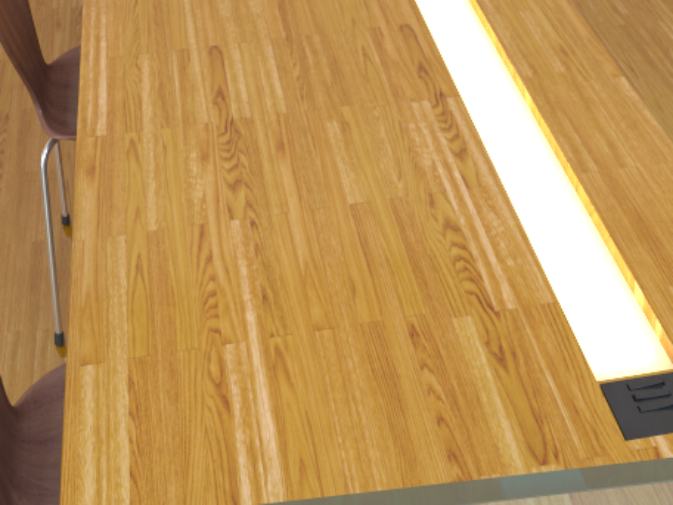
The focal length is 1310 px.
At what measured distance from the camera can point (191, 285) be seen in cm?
148

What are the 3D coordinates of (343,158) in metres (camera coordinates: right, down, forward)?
(0.01, -0.12, 1.69)

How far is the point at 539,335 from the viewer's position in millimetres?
1352

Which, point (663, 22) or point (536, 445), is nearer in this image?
point (536, 445)

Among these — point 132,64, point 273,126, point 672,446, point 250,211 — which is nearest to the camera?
point 672,446

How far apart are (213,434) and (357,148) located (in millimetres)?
557

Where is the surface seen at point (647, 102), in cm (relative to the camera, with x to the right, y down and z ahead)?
(58, -28, 240)

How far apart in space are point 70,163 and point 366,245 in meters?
1.59

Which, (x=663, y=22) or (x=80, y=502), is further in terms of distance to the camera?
(x=663, y=22)

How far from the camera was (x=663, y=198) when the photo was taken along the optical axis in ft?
5.09

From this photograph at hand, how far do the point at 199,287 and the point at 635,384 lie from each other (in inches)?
19.5

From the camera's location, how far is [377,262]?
1.49 metres

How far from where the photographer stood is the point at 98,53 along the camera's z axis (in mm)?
1996

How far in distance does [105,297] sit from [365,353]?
31 cm

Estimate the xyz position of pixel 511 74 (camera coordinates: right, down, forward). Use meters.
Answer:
(0.25, -0.26, 1.89)

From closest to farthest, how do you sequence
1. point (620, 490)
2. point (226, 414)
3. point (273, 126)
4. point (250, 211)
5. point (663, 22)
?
1. point (620, 490)
2. point (226, 414)
3. point (250, 211)
4. point (273, 126)
5. point (663, 22)

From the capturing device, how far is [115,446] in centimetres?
127

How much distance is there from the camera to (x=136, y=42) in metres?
2.02

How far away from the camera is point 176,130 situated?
178 cm

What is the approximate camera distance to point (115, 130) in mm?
1792

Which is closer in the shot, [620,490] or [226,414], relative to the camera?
[620,490]

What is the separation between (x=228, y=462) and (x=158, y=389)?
14cm

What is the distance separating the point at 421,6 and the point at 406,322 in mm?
871
